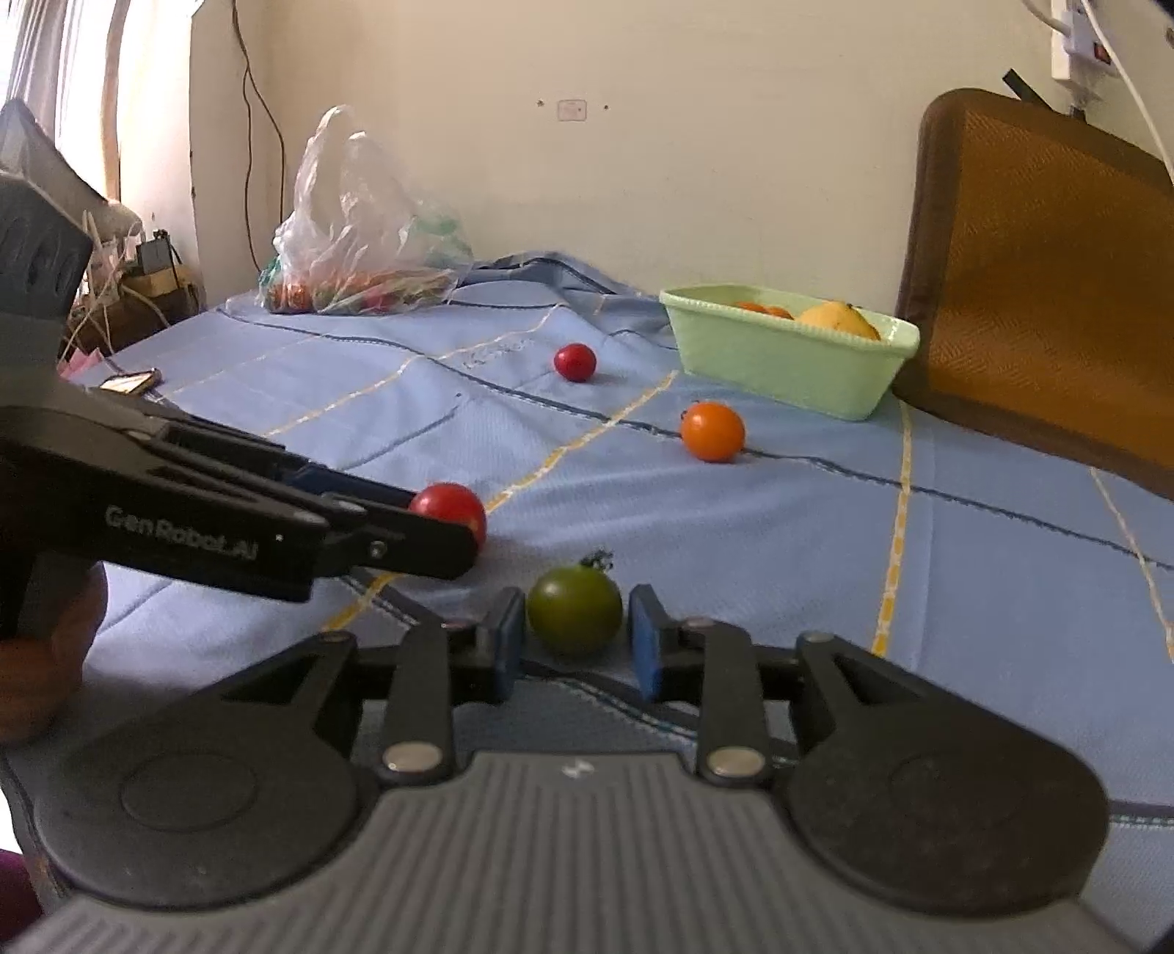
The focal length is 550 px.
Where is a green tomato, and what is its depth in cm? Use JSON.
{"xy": [574, 609], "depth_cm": 13.5}
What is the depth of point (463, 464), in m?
0.245
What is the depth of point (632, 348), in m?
0.395
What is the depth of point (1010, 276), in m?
0.331
